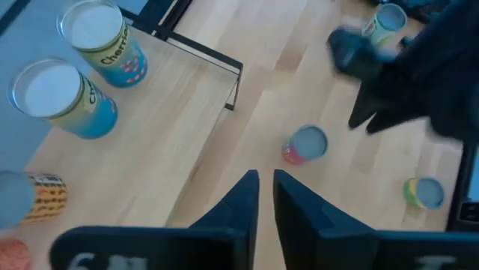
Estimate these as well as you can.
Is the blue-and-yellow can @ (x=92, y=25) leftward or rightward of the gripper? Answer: left
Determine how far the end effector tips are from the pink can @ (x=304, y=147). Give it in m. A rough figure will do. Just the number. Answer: 0.33
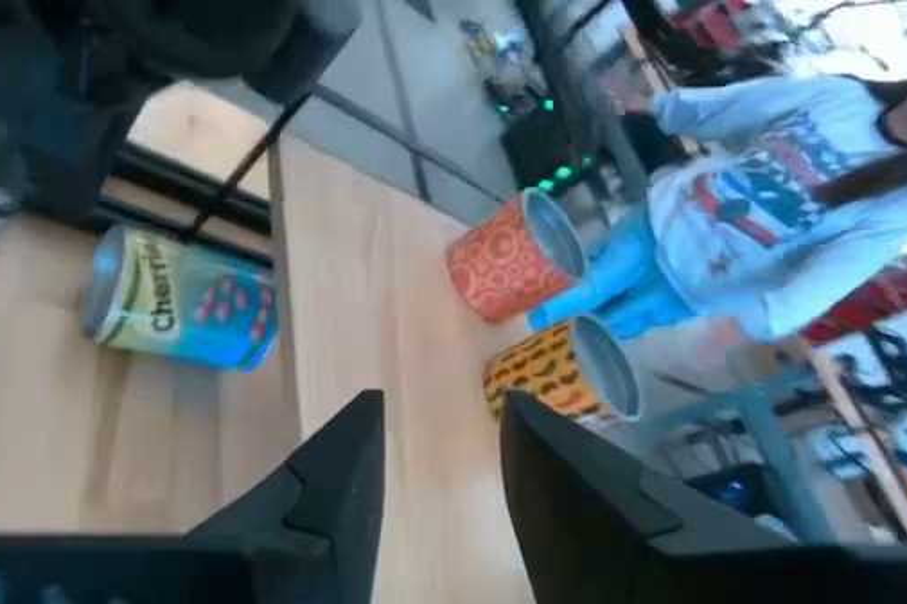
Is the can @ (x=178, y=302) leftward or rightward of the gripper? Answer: left
